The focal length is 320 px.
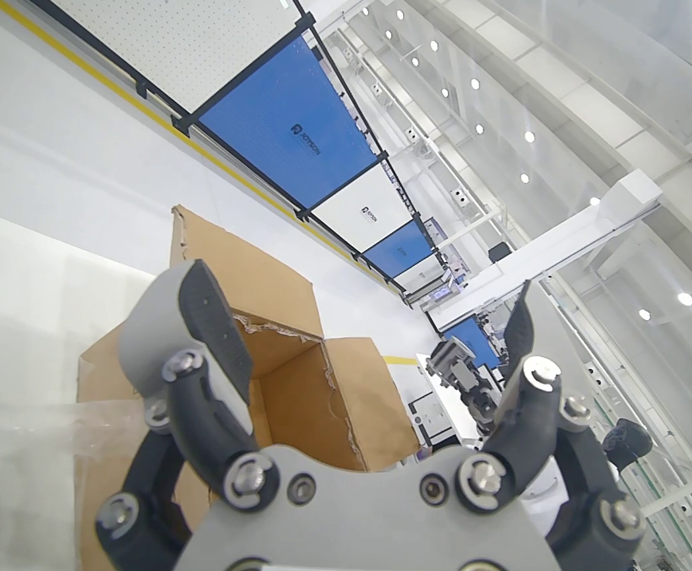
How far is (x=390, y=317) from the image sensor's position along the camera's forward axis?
4807 mm

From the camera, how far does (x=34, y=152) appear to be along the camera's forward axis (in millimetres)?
1147

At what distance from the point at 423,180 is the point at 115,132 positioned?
27.472 feet

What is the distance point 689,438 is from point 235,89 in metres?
11.745

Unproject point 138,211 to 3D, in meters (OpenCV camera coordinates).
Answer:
(-0.956, -0.339, 1.462)

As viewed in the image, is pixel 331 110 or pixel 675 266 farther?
pixel 675 266

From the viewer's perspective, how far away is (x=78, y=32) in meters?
1.619

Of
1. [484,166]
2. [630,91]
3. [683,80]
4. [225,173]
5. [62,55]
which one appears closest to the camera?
[62,55]

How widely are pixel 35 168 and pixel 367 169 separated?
2.801 metres

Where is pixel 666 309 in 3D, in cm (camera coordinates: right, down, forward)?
(809.7, 66.2, 707.6)

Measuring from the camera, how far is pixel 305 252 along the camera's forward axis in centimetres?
314.9

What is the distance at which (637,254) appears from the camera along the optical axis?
7248 millimetres

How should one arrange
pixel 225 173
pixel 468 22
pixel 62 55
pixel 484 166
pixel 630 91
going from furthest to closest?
1. pixel 484 166
2. pixel 468 22
3. pixel 630 91
4. pixel 225 173
5. pixel 62 55

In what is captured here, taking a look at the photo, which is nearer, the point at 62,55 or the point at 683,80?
the point at 62,55

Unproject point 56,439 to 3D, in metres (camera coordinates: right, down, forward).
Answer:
(-0.296, 0.157, 0.327)

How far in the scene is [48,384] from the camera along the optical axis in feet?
1.133

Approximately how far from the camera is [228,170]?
2632mm

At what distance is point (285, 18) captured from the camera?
191.4 cm

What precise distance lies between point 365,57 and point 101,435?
11074 mm

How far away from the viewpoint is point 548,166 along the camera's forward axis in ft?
25.548

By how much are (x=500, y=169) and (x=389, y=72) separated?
175.75 inches

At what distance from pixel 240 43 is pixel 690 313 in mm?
10128

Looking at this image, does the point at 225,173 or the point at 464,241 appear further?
the point at 464,241
